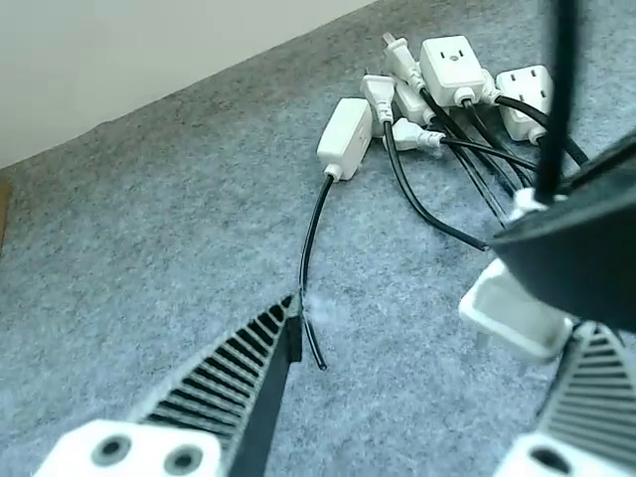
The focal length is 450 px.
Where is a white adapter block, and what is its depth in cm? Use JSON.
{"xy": [345, 139], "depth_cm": 32.0}
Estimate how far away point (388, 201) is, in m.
0.308
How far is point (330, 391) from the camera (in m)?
0.232
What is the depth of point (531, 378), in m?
0.206
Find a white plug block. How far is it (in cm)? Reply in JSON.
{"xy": [449, 64], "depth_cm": 30.2}
